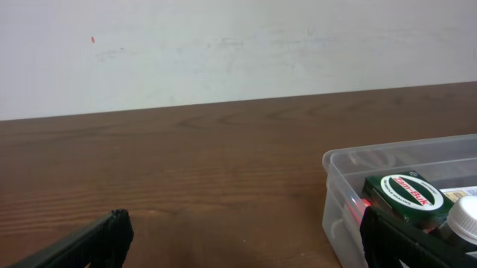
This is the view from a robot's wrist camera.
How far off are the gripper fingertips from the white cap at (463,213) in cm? approx. 16.7 cm
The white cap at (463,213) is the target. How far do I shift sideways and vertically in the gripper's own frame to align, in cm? 15.1 cm to the right / 4.7 cm down
